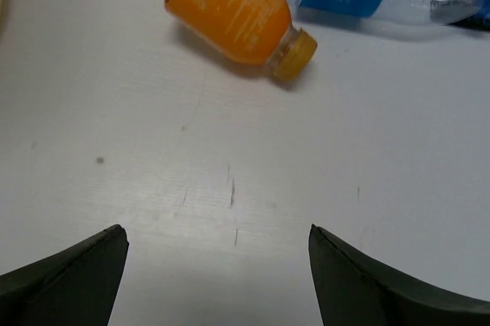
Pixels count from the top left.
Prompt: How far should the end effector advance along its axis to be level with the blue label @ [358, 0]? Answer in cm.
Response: 21.4 cm.

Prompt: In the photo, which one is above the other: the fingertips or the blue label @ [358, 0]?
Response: The blue label @ [358, 0].

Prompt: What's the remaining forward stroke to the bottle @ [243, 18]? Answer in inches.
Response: 6.7 in.

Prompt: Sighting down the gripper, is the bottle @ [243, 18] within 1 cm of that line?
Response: No.

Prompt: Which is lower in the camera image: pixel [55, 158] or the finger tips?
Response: The finger tips.

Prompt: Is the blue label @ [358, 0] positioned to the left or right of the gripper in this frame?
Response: Right.

